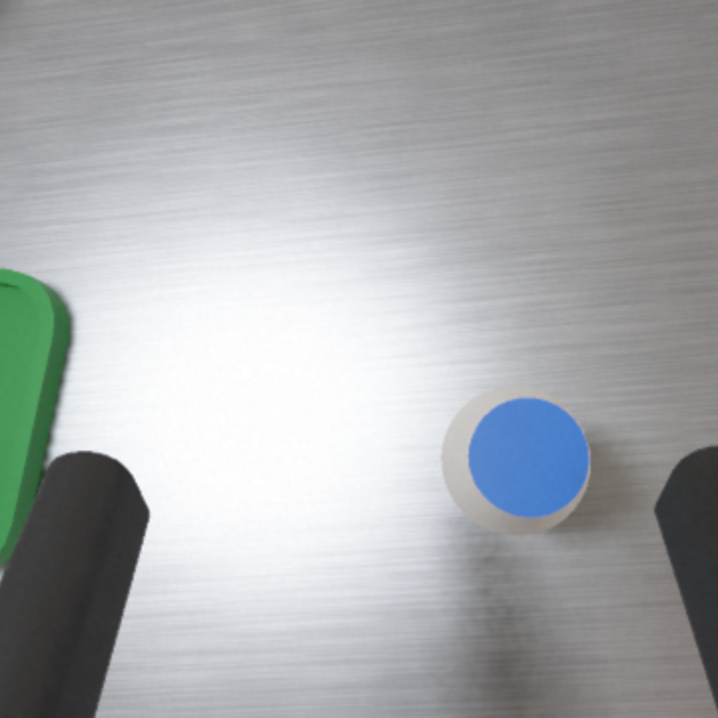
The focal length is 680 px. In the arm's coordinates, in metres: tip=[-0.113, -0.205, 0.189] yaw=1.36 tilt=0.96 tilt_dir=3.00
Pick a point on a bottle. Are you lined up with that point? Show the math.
Bottle: at (515, 461)
Going straight down, the gripper lands at: (438, 476)
Gap right in the picture ≈ 0.024 m
Gap up in the picture ≈ 0.004 m
Picture right, in the arm's axes = (cos(yaw), sin(yaw)) = (cos(1.36), sin(1.36)) = (0.209, 0.978)
Picture up, in the arm's axes = (-sin(yaw), cos(yaw)) = (-0.978, 0.209)
Move = gap right × picture right + gap up × picture up = 0.024 × (0.209, 0.978) + 0.004 × (-0.978, 0.209) = (0.001, 0.024) m
Target = tip + move = (-0.113, -0.205) + (0.001, 0.024) = (-0.112, -0.181) m
Length of the move = √(0.001² + 0.024²) = 0.024 m
Lined up (within 0.02 m)? 0.024 ≥ 0.02, so no
